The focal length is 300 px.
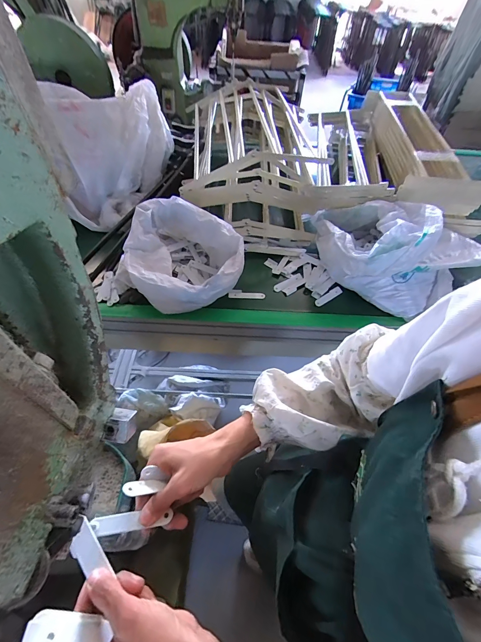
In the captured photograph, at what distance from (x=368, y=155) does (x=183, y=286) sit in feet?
3.644

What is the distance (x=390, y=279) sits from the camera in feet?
2.440

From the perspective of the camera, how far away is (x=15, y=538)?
0.472 feet

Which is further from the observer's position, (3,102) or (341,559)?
(341,559)

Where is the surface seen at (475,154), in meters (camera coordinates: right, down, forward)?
(1.062, -0.751, 1.338)

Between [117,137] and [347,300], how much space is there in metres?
0.844

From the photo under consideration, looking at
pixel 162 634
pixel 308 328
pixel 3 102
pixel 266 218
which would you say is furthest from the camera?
pixel 266 218

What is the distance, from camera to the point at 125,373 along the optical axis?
4.671ft

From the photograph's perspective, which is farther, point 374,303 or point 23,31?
point 23,31

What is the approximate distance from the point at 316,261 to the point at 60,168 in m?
0.814

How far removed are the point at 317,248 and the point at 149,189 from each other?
2.039ft

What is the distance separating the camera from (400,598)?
0.574 feet

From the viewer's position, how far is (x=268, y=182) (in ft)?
2.934

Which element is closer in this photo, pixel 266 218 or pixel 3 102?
pixel 3 102

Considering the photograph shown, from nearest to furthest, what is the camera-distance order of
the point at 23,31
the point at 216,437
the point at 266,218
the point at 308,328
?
the point at 216,437, the point at 308,328, the point at 266,218, the point at 23,31

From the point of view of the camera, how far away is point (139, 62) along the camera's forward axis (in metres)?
1.537

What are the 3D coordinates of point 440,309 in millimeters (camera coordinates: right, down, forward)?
(161, -9, 239)

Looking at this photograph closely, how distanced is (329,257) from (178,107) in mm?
1434

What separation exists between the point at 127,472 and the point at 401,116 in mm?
1473

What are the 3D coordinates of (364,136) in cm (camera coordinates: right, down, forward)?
(50.3, -75.1, 120.5)

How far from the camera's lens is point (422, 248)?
673mm

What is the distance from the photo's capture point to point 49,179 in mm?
150

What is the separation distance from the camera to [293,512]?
42.4cm
